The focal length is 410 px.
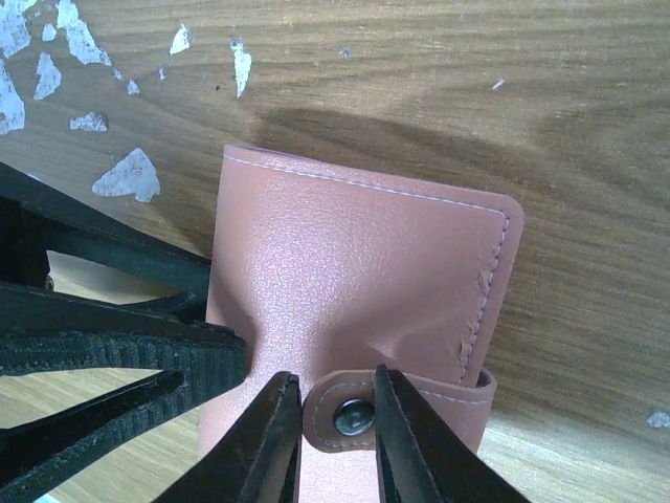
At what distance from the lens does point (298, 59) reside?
112 millimetres

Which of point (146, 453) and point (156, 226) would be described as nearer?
point (156, 226)

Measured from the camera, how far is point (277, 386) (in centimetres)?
8.3

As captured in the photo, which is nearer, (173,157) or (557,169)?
(557,169)

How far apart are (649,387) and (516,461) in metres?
0.038

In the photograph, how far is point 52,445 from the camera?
0.306 ft

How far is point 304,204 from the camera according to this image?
0.313 feet

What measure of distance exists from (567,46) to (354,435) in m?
0.099

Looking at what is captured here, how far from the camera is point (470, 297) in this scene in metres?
0.088

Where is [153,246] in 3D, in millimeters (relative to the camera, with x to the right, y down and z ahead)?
(-53, -2, 117)

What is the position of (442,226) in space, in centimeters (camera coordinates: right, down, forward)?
(2.2, -0.6, 8.7)

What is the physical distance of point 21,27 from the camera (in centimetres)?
15.2

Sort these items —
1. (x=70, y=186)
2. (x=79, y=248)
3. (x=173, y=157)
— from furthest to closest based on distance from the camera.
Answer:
(x=70, y=186)
(x=173, y=157)
(x=79, y=248)

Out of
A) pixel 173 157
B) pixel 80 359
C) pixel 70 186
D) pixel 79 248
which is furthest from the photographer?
pixel 70 186

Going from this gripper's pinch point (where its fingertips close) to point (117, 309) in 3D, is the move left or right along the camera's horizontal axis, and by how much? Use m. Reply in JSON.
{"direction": "left", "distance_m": 0.049}

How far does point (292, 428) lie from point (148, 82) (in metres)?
0.117

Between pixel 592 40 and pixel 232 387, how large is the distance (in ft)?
0.380

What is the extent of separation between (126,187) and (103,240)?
0.041 metres

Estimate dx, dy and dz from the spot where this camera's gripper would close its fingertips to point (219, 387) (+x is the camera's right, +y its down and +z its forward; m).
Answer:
(-0.031, 0.001, 0.009)

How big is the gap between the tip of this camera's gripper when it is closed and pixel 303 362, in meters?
0.014

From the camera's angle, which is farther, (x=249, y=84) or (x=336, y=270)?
(x=249, y=84)

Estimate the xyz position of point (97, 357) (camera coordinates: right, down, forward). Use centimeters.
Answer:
(-4.9, 2.2, 8.4)

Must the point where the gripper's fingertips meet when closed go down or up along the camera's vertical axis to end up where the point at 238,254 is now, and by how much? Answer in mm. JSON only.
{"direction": "up", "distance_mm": 33}

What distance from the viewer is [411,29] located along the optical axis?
99 millimetres

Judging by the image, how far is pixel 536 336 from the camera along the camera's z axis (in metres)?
0.101

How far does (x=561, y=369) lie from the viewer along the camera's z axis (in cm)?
10.0

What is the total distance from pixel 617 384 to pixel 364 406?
0.060 metres
